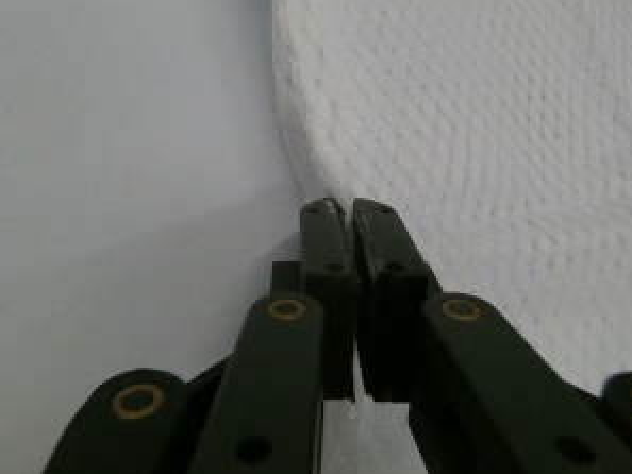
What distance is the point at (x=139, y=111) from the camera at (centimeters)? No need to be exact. 11 cm
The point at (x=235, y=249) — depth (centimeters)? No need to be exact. 11 cm
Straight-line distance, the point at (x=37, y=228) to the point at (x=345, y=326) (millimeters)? 67 mm
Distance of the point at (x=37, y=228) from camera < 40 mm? no
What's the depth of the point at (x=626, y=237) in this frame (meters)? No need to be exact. 0.16 m
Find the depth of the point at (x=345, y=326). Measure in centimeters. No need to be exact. 8 cm
